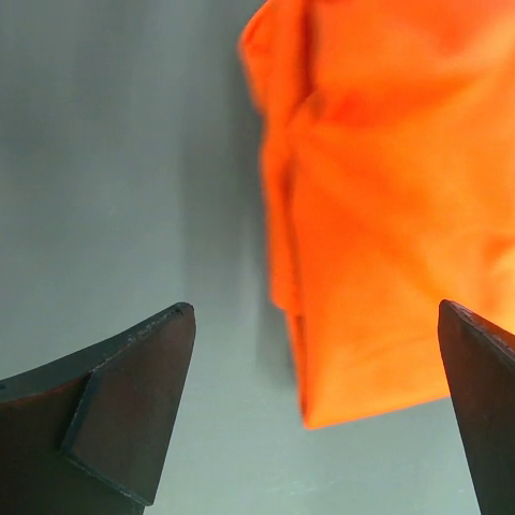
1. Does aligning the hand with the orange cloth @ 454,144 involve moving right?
yep
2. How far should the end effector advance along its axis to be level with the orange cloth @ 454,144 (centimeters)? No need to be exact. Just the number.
7
